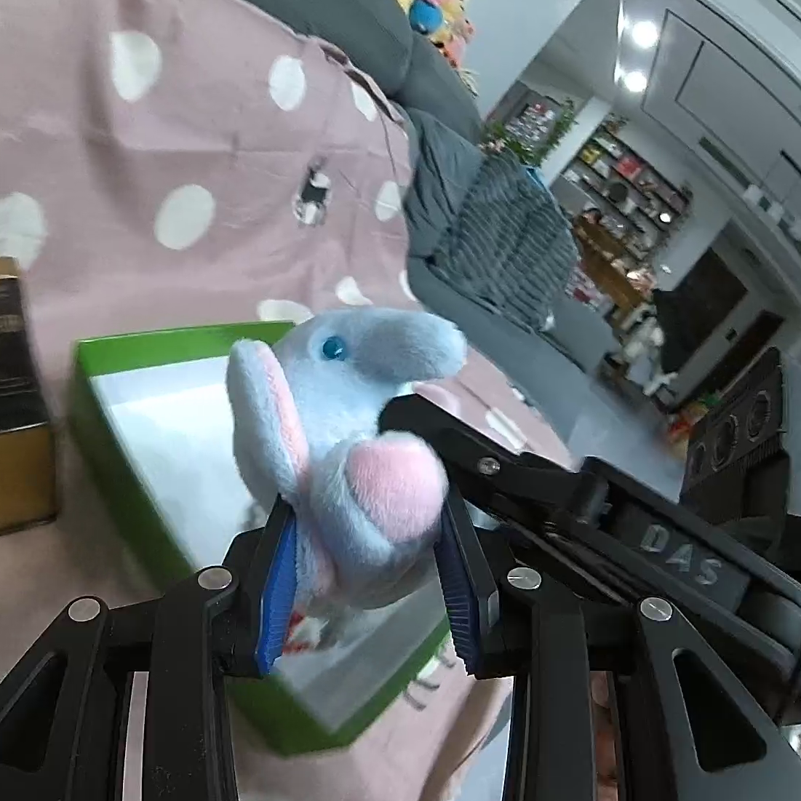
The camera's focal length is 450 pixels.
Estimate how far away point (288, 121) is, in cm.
45.1
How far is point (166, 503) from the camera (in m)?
0.270
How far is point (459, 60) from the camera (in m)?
1.125
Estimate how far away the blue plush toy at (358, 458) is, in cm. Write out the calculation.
Actual size ~ 5.1 cm
Edges: (238, 467), (433, 453)
Size in the image = sqrt((433 - 238)**2 + (467 - 453)**2) = 196 px
Depth = focal length * actual size / size in the image = 450 * 5.1 / 196 = 11.7 cm
